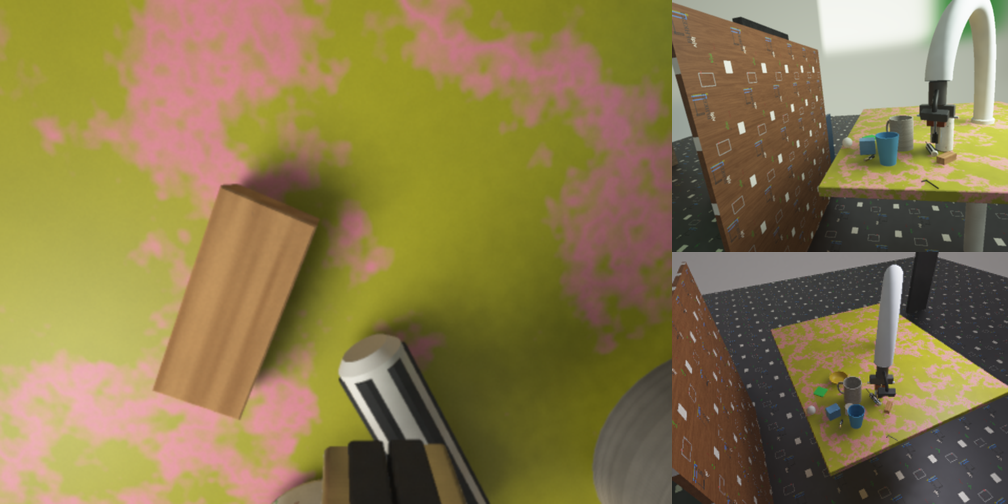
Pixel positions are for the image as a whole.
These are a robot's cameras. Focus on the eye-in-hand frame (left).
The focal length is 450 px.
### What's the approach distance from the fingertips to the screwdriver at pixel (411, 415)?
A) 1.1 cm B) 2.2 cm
B

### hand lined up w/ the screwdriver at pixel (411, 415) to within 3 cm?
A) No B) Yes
B

